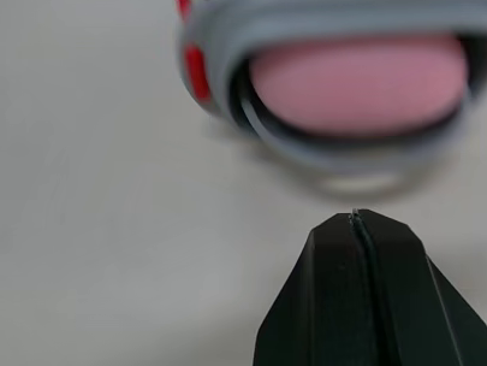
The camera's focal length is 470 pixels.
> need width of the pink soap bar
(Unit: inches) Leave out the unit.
0.7
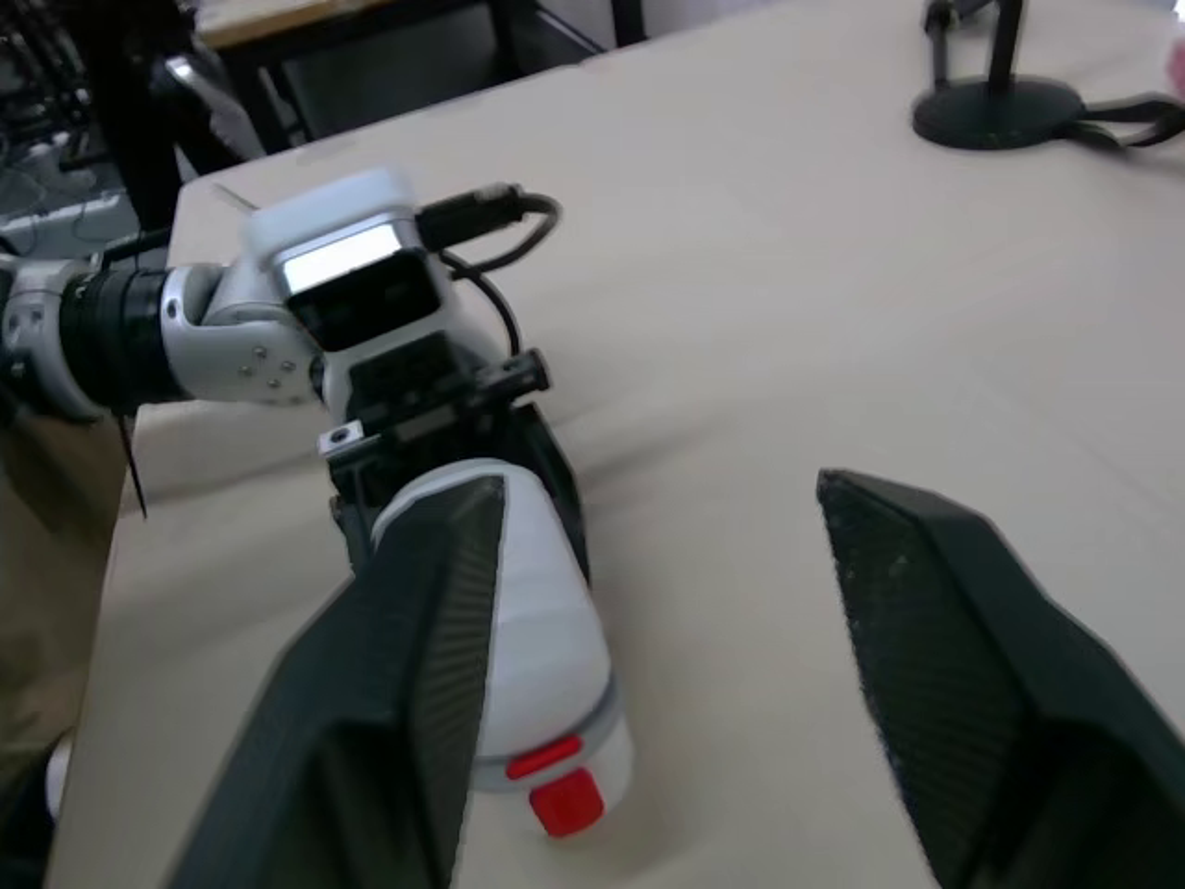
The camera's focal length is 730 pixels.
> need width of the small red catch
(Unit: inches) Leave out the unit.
0.6
